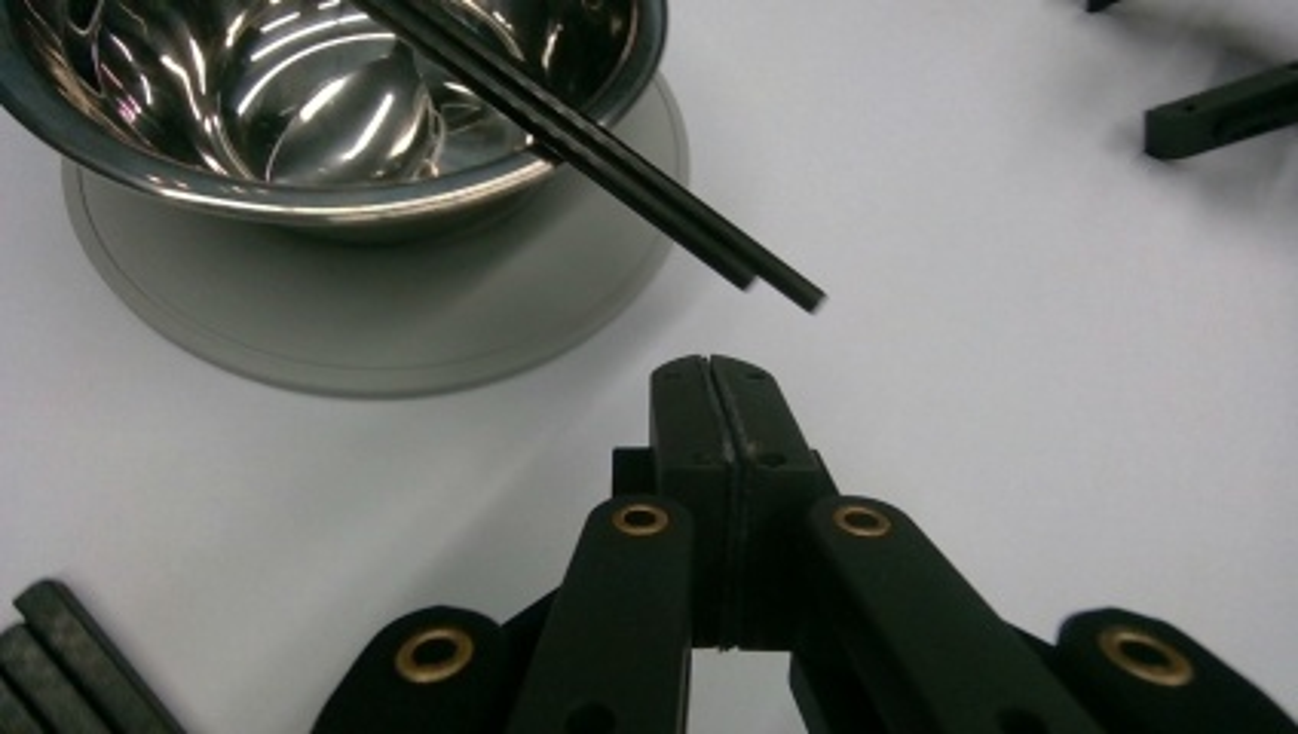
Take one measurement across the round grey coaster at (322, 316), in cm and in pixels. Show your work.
Real size ~ 12.6 cm
Edge pixels: (104, 278), (642, 285)
Size in pixels = sqrt((642 - 104)**2 + (285 - 278)**2) = 538 px
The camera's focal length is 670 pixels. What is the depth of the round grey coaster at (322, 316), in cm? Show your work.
Depth = focal length * real size / size in pixels = 670 * 12.6 / 538 = 15.7 cm
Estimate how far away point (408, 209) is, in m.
0.12
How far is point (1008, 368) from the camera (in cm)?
18.8
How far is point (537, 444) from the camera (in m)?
0.15
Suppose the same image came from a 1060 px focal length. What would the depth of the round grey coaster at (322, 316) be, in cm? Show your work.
Depth = focal length * real size / size in pixels = 1060 * 12.6 / 538 = 24.8 cm
